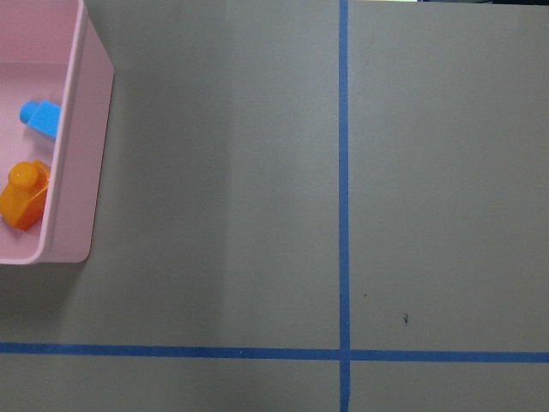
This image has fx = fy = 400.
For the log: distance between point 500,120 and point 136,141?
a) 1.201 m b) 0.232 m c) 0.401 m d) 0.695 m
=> c
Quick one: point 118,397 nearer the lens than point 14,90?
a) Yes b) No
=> a
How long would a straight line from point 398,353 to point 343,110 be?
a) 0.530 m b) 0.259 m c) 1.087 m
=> b
